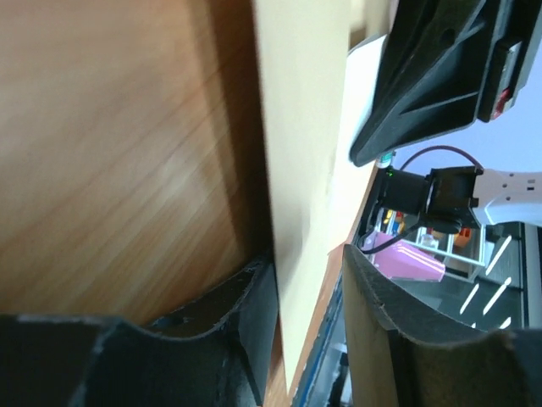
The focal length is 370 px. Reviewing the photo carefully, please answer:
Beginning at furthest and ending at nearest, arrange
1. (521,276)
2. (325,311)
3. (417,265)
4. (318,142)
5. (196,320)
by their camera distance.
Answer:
(521,276), (417,265), (325,311), (318,142), (196,320)

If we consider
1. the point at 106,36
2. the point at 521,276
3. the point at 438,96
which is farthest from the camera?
the point at 521,276

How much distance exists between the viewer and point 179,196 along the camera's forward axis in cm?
7.9

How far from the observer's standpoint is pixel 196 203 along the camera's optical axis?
87mm

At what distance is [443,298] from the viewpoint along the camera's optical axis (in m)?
4.573

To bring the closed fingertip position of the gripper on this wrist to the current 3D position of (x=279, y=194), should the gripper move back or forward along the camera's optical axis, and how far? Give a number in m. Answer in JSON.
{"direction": "back", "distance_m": 0.027}

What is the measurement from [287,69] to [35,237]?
0.240 feet

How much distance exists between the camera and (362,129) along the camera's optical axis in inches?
8.09

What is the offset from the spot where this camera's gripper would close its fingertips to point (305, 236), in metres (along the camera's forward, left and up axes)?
(0.022, -0.001, 0.004)

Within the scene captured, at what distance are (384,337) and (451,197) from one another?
1.546 ft

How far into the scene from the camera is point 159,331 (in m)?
0.068

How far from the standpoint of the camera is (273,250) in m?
0.134

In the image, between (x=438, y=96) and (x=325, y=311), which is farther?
(x=325, y=311)

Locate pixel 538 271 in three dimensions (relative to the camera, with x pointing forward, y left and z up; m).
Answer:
(3.998, -3.178, -0.813)

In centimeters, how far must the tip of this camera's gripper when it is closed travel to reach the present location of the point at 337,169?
7.0

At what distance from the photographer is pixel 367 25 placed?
0.601ft

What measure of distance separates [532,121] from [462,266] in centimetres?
452.6

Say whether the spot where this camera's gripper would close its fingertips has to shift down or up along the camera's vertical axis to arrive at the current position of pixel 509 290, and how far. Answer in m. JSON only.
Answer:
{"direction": "down", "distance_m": 1.056}

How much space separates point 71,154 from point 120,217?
15mm

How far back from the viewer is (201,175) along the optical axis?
85 mm

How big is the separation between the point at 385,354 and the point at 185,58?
0.063m

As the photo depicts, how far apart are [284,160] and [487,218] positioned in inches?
17.19

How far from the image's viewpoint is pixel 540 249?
160.14 inches

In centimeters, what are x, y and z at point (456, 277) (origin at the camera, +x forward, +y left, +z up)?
(469.5, -250.6, -100.5)

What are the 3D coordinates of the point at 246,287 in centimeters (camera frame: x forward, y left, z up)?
(9.7, 0.6, -2.2)

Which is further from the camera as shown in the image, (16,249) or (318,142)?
(318,142)

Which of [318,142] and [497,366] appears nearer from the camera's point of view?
[497,366]
